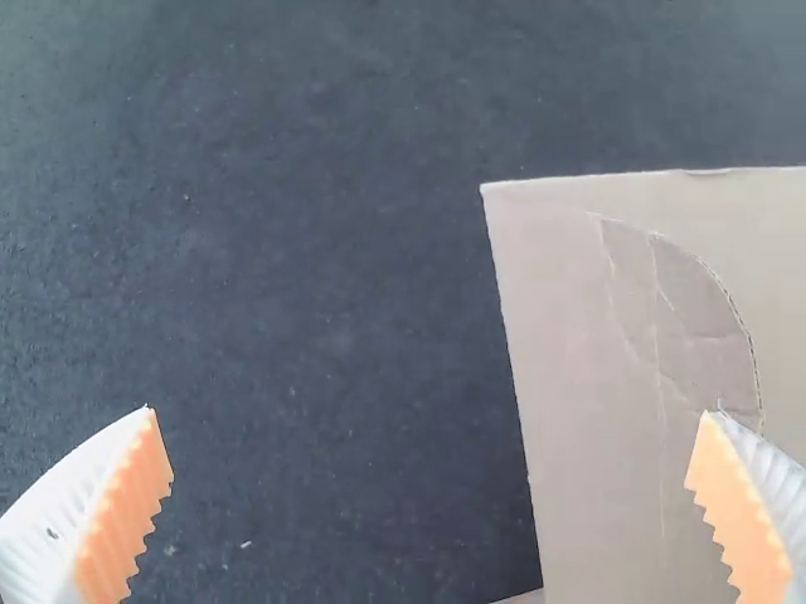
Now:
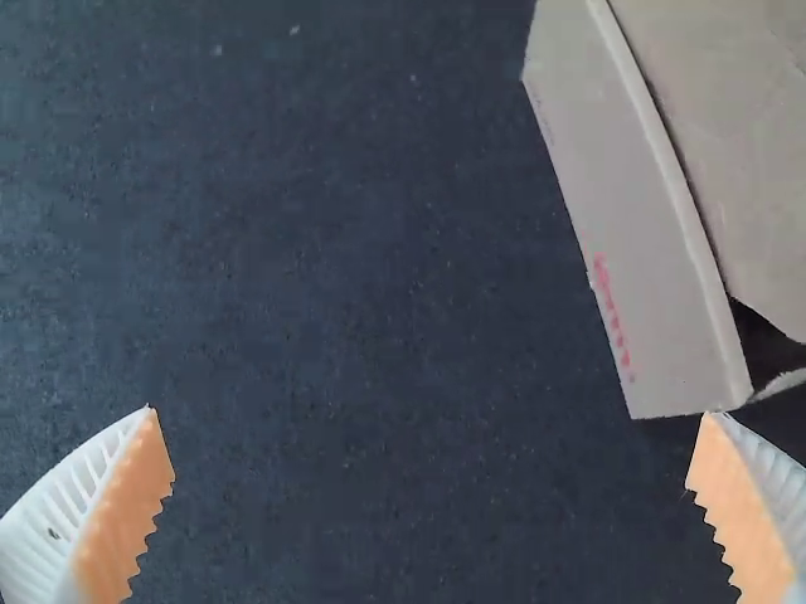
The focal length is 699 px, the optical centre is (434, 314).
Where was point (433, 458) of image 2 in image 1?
out of view
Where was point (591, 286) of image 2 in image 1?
out of view
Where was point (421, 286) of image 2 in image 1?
out of view
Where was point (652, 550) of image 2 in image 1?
out of view
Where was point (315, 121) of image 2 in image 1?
out of view
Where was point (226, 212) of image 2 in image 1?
out of view
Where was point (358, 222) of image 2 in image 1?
out of view
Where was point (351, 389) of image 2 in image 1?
out of view
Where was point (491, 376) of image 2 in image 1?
out of view
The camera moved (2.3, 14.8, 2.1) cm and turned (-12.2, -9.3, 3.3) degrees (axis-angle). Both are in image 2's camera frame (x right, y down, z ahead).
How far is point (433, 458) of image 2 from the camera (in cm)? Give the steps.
Match in image 1: out of view, so can't triangulate
Depth ≈ 22.9 cm
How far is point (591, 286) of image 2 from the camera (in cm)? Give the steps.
Match in image 1: out of view, so can't triangulate
Depth ≈ 24.0 cm
